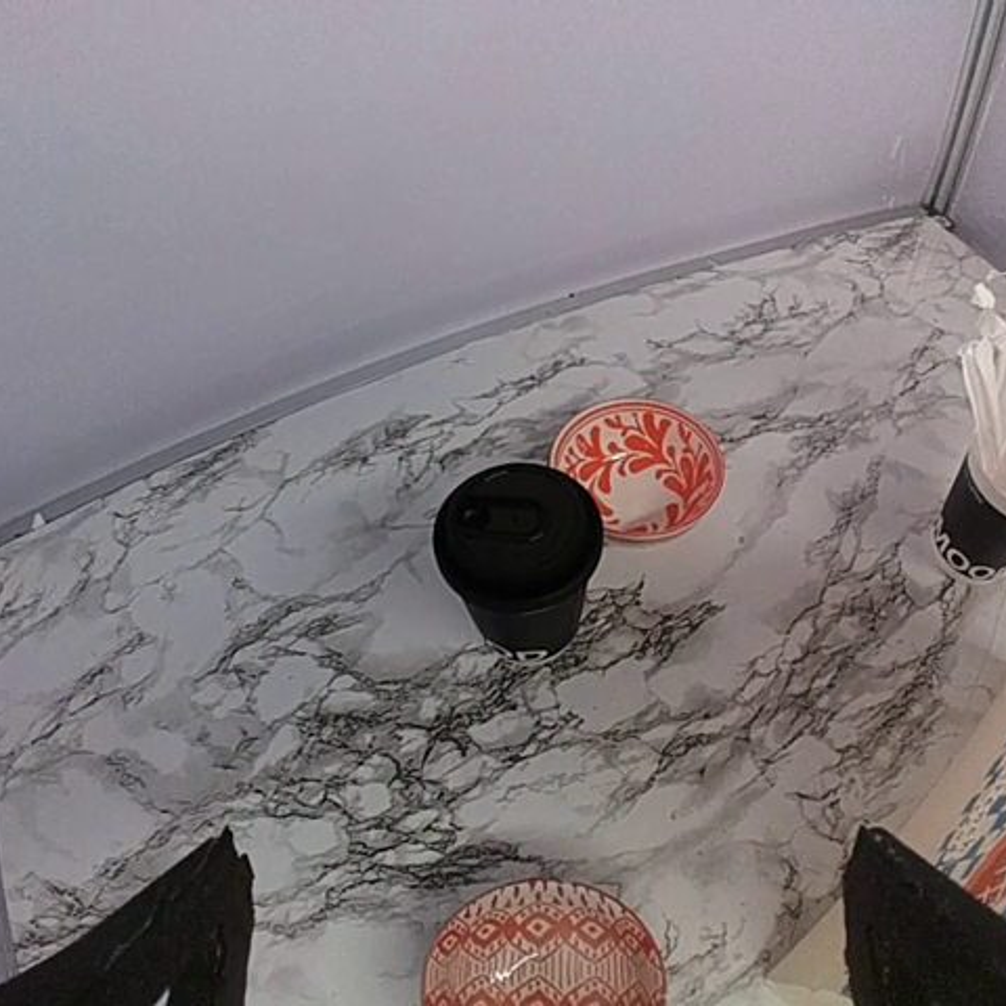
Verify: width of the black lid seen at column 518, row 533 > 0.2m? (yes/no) No.
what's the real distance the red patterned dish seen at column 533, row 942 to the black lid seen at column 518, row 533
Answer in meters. 0.218m.
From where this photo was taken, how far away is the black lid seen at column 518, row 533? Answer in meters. 0.359m.
